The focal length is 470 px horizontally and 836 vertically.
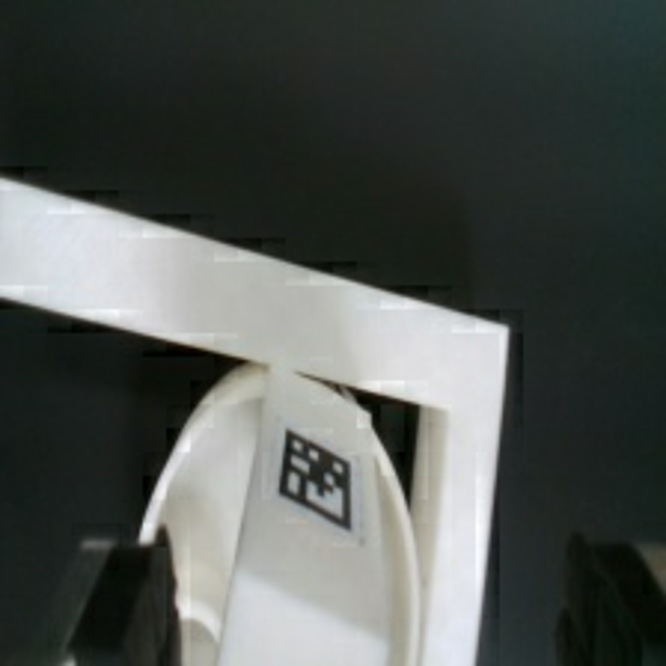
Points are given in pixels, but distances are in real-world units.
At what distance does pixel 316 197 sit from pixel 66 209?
0.286 feet

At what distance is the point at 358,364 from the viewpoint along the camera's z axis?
0.543 feet

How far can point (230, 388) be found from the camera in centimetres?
16.3

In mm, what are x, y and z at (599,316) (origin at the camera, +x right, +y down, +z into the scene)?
(117, -3, 212)

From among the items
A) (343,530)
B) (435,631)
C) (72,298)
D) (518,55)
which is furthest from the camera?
(518,55)

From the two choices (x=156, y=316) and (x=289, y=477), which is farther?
(x=156, y=316)

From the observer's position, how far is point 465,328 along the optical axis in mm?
172

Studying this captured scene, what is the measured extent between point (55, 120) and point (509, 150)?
0.18m

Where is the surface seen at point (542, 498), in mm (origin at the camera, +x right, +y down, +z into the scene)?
(92, 43, 212)

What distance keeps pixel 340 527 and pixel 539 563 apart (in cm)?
13.4

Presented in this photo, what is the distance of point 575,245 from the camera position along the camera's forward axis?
208 mm

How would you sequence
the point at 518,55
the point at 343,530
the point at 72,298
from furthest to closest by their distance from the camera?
the point at 518,55 > the point at 72,298 > the point at 343,530

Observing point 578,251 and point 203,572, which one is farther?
point 578,251

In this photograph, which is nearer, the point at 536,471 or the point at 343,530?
the point at 343,530

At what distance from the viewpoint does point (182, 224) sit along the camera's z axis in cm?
18.2

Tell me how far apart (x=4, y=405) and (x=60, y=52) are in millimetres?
77

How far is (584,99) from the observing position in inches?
8.07

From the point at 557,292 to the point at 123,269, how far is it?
17.5cm

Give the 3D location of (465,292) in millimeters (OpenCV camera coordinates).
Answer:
(55, -8, 201)

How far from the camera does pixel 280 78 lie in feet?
0.61

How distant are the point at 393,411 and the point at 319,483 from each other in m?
0.08

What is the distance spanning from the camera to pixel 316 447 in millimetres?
139

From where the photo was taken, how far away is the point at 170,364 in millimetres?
184
